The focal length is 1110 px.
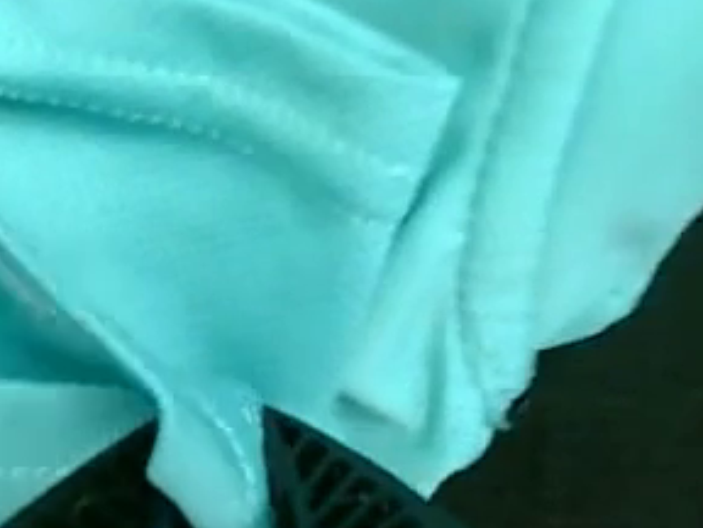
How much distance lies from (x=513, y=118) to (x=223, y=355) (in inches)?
1.81

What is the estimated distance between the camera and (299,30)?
0.427 feet

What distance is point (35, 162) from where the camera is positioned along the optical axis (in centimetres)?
13.1

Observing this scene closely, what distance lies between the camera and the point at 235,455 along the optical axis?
122 millimetres

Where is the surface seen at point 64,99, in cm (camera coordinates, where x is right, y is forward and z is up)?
(-3.4, 13.0, 2.0)

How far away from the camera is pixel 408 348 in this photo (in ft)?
0.457

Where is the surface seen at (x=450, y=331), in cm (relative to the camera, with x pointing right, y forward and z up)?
(1.2, 14.1, -0.8)

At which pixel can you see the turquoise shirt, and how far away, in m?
[72, 150], 0.132 m

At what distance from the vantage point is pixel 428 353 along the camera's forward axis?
14.1cm

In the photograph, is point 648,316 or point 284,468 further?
point 648,316

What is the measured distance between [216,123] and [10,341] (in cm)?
3.8

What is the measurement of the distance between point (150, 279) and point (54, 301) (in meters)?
0.012

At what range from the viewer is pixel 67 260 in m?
0.131

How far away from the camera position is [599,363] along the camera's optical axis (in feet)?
0.566

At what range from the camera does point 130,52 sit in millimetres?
129

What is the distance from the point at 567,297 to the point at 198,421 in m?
0.052

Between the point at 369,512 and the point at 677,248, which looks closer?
the point at 369,512
